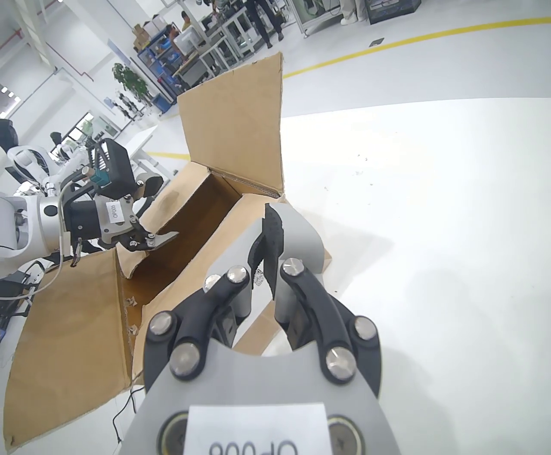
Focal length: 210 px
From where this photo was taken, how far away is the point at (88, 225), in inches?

From the viewpoint of this photo, the point at (88, 225) is 10.7 inches away.

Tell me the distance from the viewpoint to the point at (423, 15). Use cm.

From the lens, the point at (423, 15) is about 170.3 centimeters away.

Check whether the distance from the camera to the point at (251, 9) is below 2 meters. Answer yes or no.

No.

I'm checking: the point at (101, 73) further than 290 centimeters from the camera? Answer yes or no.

Yes.

